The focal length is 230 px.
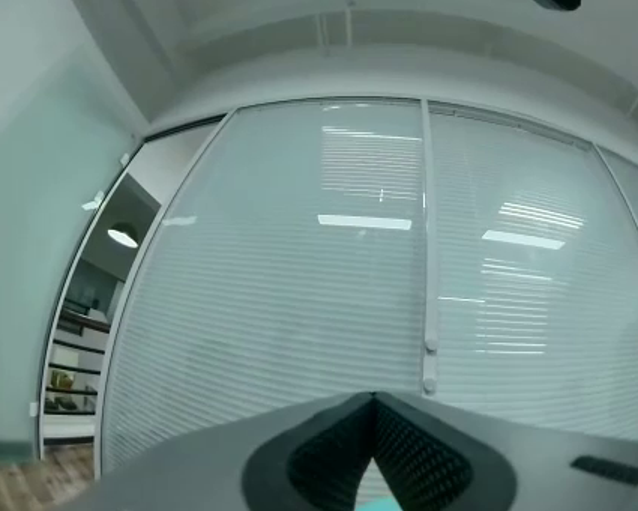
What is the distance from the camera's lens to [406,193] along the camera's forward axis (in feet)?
2.273

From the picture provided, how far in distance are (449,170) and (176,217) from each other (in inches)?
41.48

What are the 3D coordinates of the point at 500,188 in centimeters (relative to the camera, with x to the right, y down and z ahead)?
(63.3, -26.3, 64.0)

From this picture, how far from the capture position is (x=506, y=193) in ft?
2.056

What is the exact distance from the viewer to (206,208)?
851 mm

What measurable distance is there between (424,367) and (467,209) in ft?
1.681

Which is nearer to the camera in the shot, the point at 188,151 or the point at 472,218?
the point at 472,218

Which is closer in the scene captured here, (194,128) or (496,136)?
(496,136)

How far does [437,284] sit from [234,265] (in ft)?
1.938

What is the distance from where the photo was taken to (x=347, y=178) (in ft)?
2.528

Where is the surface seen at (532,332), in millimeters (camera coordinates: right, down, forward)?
(558, 196, 410)

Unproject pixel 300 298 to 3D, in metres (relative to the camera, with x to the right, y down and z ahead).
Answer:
(-0.050, 0.113, 0.603)

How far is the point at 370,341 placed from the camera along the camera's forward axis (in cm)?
51.0

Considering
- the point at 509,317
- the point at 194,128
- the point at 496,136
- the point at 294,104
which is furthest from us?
the point at 194,128

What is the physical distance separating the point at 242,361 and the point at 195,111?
1.497 m

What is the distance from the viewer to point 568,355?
13.65 inches

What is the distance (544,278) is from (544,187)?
43.2cm

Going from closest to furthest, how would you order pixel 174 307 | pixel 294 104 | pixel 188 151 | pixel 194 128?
pixel 174 307 → pixel 294 104 → pixel 194 128 → pixel 188 151

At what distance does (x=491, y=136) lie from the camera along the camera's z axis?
78.0 centimetres

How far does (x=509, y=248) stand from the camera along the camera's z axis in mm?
533

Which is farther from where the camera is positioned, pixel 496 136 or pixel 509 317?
pixel 496 136

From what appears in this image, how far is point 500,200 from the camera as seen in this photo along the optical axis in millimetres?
616

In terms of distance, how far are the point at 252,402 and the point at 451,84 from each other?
1.646 meters
